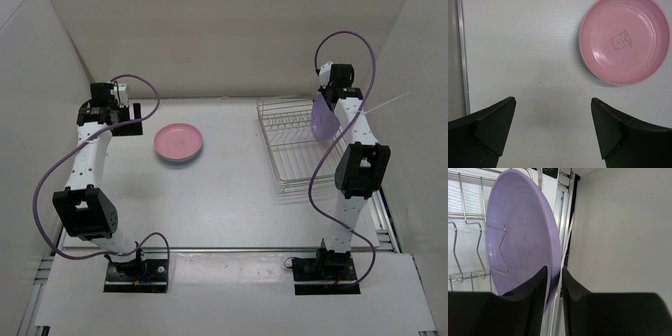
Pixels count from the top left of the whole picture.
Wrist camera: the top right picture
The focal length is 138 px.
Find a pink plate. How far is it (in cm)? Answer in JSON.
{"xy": [624, 42], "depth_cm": 32.0}
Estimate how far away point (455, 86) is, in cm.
37.7
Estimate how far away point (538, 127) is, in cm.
38.1
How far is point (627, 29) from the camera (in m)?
0.316
